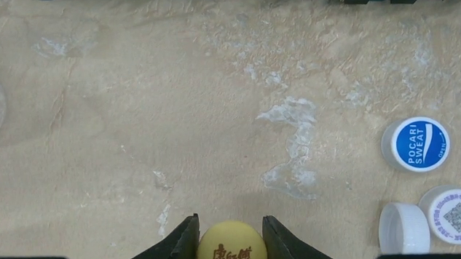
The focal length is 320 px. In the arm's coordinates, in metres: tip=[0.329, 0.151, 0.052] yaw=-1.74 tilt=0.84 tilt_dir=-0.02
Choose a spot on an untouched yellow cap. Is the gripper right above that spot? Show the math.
Untouched yellow cap: pixel (231, 256)
Where the gripper would land: (230, 228)
Offset right in the image: about 0.005 m
Offset up in the image: about -0.006 m
Image right, in the arm's axes = (cos(yaw), sin(yaw)) = (cos(-1.74), sin(-1.74)) = (-0.168, -0.986)
Image up, in the arm's axes = (-sin(yaw), cos(yaw)) = (0.986, -0.168)
Move = offset right * image right + offset up * image up = 0.005 * (-0.168, -0.986) + (-0.006) * (0.986, -0.168) = (-0.007, -0.004) m
Target = tip + move = (0.329, 0.151) + (-0.007, -0.004) = (0.322, 0.147) m
Length of the move = sqrt((-0.007)^2 + (-0.004)^2) = 0.008 m
Lined up (within 0.02 m)? 0.008 < 0.02, so yes
